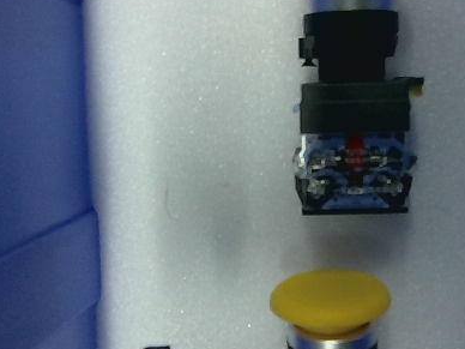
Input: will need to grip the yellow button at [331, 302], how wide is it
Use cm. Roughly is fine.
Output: 4 cm.
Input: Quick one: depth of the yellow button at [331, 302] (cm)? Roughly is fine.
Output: 17 cm.
